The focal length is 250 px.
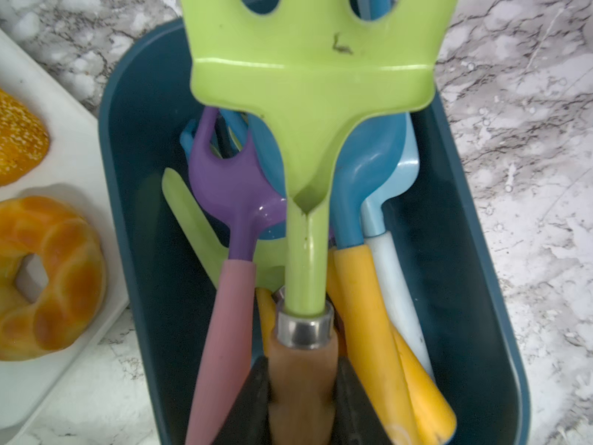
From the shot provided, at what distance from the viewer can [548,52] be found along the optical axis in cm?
17.6

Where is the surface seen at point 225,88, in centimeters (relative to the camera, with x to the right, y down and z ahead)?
(-2.0, -3.5, 7.1)

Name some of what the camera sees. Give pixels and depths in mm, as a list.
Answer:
- rake (311, 95): 70 mm
- storage box (118, 153): 127 mm

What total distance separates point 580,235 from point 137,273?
0.895 ft

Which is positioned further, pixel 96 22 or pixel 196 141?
pixel 96 22

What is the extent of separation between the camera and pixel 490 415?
10.8 centimetres

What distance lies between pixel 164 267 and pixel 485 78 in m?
0.24

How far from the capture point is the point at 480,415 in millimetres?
113

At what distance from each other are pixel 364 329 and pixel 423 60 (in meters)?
0.09

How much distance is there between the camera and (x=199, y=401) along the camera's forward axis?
3.31 inches

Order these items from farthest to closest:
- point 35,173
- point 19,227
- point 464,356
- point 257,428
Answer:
point 35,173 → point 19,227 → point 464,356 → point 257,428

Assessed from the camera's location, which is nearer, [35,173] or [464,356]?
[464,356]

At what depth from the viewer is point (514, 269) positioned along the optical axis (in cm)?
16.7

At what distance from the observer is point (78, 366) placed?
17.7cm

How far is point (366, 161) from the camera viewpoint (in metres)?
0.10

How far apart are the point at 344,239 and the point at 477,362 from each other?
0.278 feet

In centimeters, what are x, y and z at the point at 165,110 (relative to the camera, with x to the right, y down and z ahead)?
(-8.1, -6.5, 15.5)

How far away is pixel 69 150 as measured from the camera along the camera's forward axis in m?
0.19
